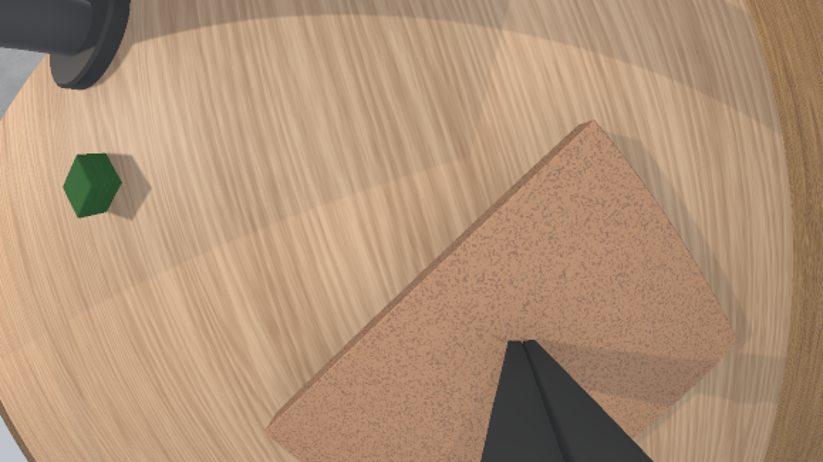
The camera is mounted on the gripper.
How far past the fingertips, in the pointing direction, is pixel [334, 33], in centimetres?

Roughly 2.1 cm.

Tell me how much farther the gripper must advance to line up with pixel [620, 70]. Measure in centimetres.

It's 2.4 cm.

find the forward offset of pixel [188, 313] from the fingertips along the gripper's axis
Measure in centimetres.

It's 2.2 cm.

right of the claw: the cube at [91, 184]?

No

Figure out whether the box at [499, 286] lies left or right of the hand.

left

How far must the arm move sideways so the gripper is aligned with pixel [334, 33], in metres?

Something like 0.095 m to the left.

